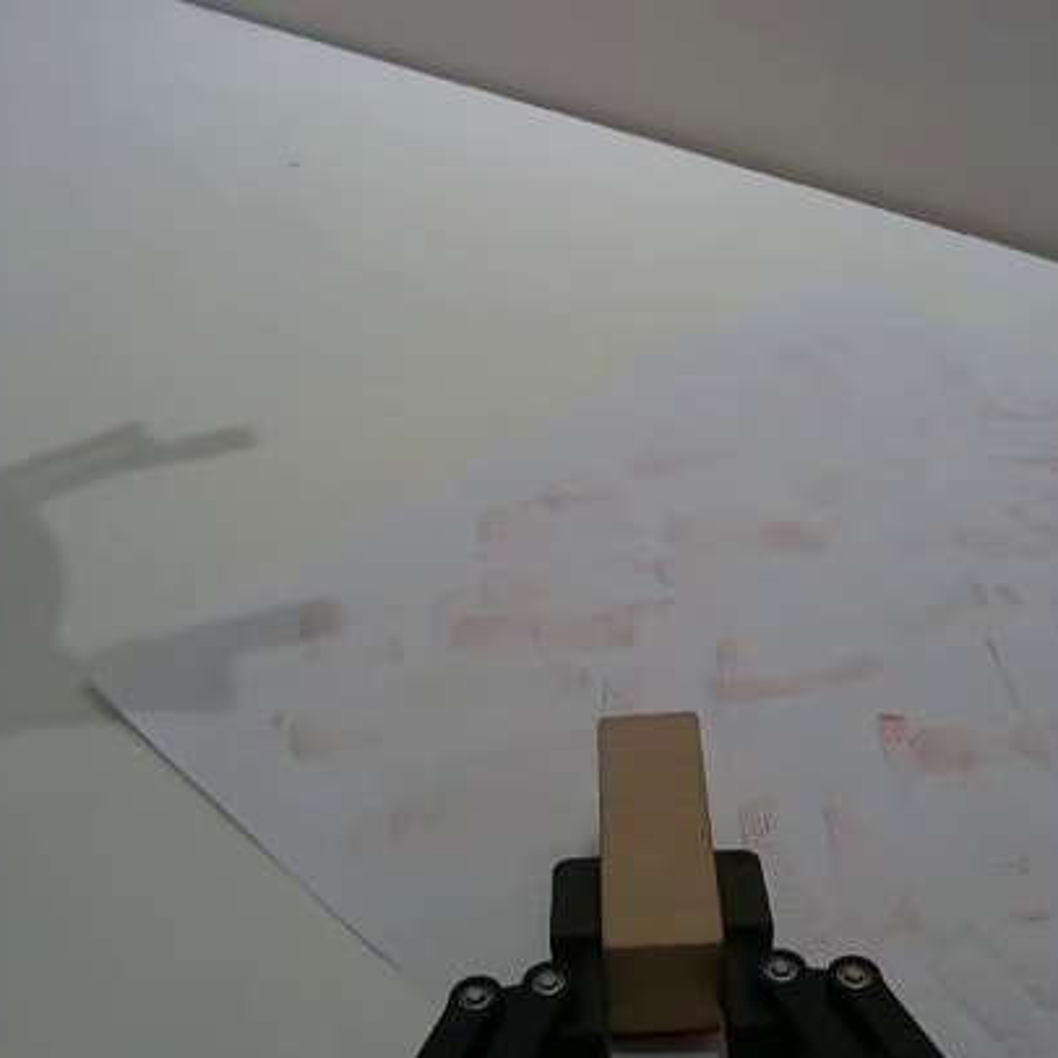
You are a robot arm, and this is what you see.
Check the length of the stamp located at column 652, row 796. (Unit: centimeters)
5.3 centimeters
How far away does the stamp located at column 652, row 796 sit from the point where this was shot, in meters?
0.172 meters
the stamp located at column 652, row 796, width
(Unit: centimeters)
1.8 centimeters
